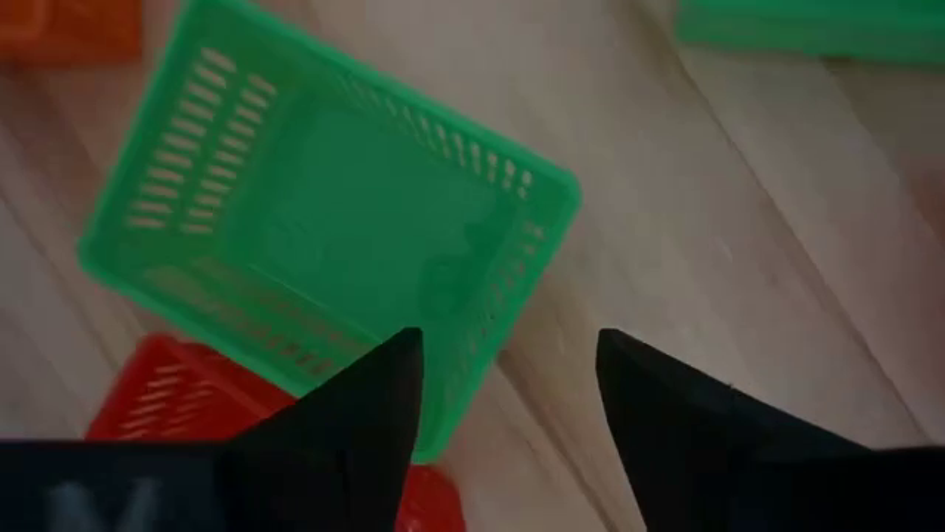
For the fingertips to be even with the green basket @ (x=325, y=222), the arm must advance 12.0 cm.
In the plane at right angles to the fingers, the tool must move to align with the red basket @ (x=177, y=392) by 13.3 cm to the left and 5.9 cm down.
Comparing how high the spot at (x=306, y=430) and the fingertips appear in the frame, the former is lower.
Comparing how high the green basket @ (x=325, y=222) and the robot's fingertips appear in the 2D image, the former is higher.
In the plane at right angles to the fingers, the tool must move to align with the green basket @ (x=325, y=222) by 8.0 cm to the left and 0.0 cm up.
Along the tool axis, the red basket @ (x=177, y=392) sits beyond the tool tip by 7.0 cm.
